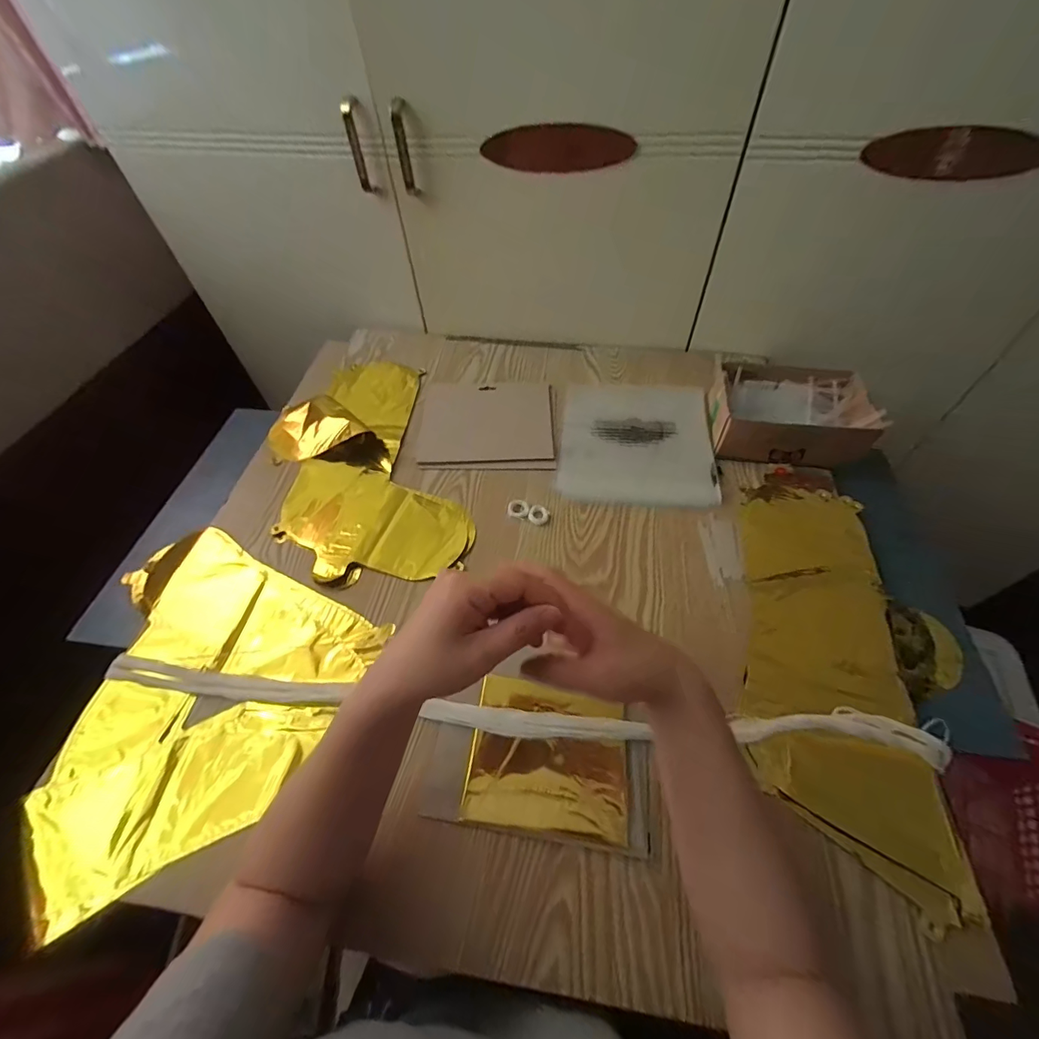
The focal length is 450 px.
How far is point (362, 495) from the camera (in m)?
0.610
